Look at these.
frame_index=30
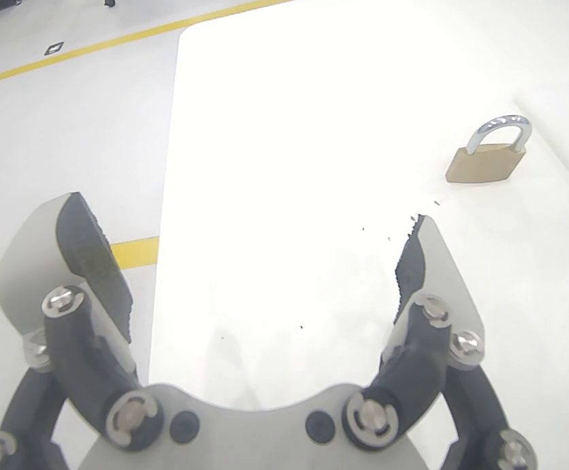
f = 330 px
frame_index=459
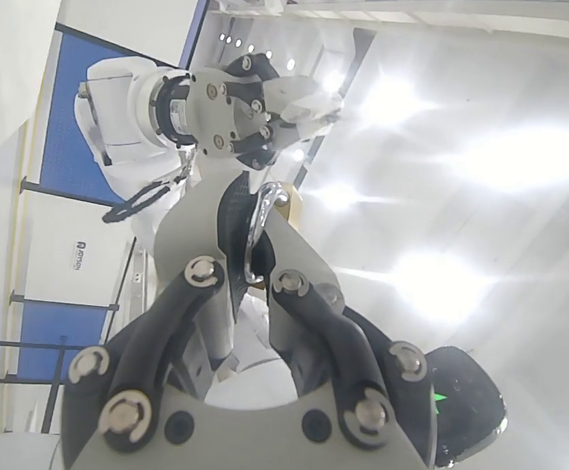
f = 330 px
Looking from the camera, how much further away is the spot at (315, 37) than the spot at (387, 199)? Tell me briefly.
Just about 81 in.

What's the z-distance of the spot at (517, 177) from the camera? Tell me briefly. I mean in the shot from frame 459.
About 147 in.

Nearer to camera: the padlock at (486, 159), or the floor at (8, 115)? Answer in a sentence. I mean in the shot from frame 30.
The padlock is nearer the lens.

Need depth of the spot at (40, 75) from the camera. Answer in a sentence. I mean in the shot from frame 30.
Its depth is about 70 in.

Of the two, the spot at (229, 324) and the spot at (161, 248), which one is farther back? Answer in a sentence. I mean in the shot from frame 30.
The more distant is the spot at (161, 248).

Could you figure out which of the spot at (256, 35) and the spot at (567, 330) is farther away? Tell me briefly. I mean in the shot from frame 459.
the spot at (256, 35)

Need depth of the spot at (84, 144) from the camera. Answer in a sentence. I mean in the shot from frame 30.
It's roughly 55 in from the lens.

